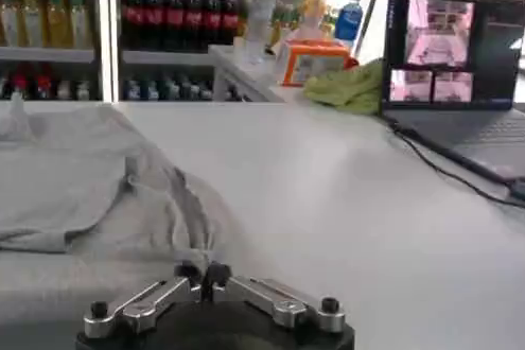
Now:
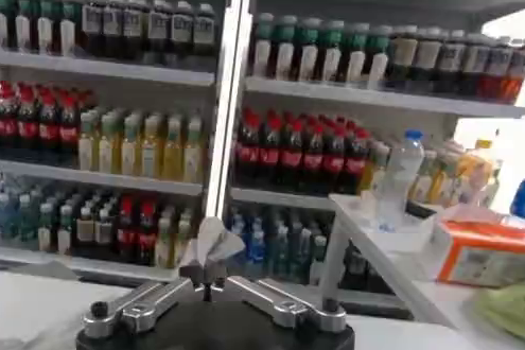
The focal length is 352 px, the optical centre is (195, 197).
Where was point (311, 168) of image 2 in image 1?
[193, 25]
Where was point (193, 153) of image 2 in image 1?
[79, 17]
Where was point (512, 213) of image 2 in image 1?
[335, 37]
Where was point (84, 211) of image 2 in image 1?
out of view
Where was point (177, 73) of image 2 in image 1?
out of view
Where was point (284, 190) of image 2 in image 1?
[171, 49]
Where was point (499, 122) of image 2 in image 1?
out of view
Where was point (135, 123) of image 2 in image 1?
out of view
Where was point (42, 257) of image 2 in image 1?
out of view
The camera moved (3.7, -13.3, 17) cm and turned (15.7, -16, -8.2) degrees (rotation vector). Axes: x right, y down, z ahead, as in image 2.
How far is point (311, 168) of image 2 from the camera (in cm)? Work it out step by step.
Same point in image 1: (193, 25)
Lens distortion: small
Without the rotation = (193, 25) rotated by (-15.7, 16, 8.2) degrees = (307, 136)
Parallax in y = 136 - 168 = -32 px
Pixels from centre = 136 - 197 = -61 px
Depth = (focal length · move down - pixels from centre · move ahead) / parallax = (352 · (-13.3) - (-61) · 17) / (-32) = (-4681.6 - (-1037)) / (-32) = -3644.6 / (-32) = 113.9 cm
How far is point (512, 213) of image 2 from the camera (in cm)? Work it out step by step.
Same point in image 1: (335, 37)
Lens distortion: too large to triangulate
Depth ≈ 68.4 cm
